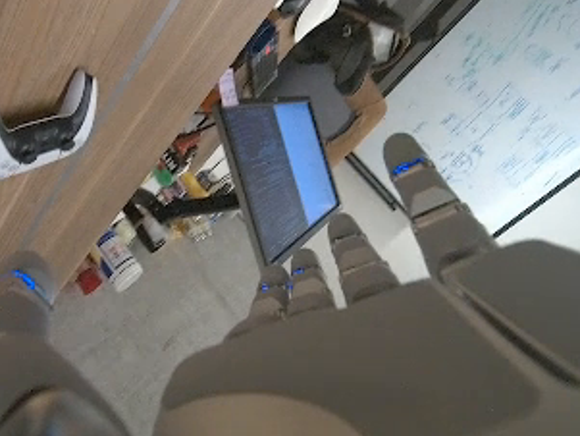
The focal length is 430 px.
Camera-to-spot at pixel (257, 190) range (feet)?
3.3 ft
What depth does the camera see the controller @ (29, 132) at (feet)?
1.4 ft
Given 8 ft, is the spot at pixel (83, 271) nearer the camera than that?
Yep
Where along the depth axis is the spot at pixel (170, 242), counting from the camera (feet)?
6.5 ft
